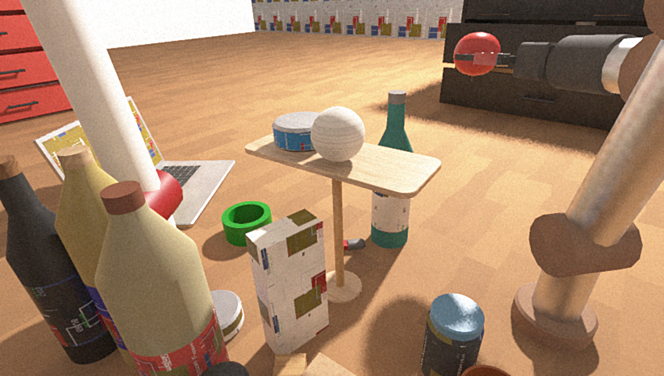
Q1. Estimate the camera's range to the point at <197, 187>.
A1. About 91.4 cm

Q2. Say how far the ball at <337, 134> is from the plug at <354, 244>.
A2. About 32.4 cm

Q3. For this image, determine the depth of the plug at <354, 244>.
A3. About 67.7 cm

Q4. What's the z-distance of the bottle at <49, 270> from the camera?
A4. About 41.2 cm

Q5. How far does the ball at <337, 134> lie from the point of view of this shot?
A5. About 40.5 cm

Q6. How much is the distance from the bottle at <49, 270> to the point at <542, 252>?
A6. About 62.0 cm

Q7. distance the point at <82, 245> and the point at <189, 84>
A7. About 196.5 cm

